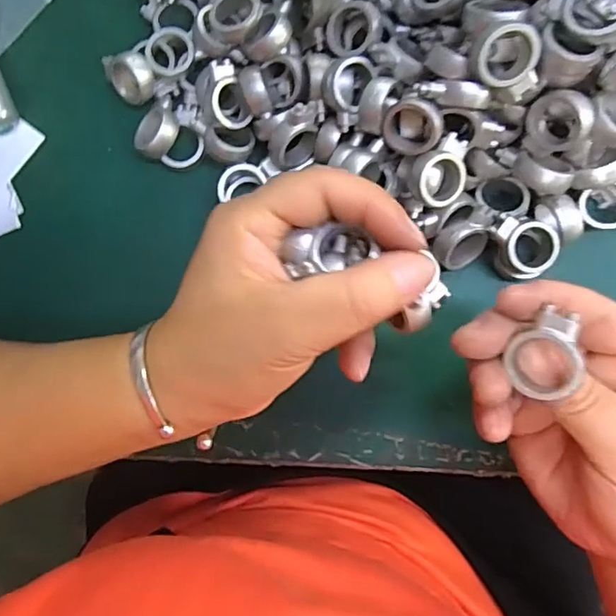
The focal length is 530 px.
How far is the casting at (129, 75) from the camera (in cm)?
28.0
